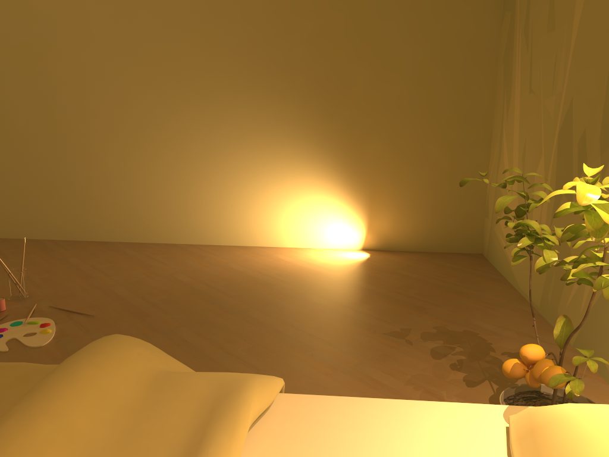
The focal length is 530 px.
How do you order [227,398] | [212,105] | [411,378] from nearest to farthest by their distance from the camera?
1. [227,398]
2. [411,378]
3. [212,105]

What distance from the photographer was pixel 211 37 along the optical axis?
3.74 meters

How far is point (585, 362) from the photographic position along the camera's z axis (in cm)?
218

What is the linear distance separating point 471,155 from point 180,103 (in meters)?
2.14

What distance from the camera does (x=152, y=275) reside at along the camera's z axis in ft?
10.7

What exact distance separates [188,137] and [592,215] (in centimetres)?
327

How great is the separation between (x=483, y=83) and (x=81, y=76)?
289 cm

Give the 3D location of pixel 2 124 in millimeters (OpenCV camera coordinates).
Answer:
(-2285, -786, 3994)

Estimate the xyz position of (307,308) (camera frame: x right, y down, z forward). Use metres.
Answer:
(0.01, 0.42, 2.75)

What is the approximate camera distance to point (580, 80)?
91.8 inches

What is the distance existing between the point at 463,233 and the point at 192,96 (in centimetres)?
222

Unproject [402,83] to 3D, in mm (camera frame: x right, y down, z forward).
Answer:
(690, -1020, 3698)

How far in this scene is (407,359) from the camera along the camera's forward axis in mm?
2193

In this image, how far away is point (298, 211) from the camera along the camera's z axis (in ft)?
13.0

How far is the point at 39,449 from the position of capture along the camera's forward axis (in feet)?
2.71

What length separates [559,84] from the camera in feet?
8.38

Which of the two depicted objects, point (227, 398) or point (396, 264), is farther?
point (396, 264)

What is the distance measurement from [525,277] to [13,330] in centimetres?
263

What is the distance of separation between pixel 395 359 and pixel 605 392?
774mm

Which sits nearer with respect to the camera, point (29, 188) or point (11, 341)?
point (11, 341)

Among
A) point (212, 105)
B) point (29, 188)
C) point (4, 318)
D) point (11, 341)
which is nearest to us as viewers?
point (11, 341)

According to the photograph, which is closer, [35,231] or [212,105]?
[212,105]

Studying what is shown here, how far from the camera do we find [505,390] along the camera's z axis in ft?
4.76
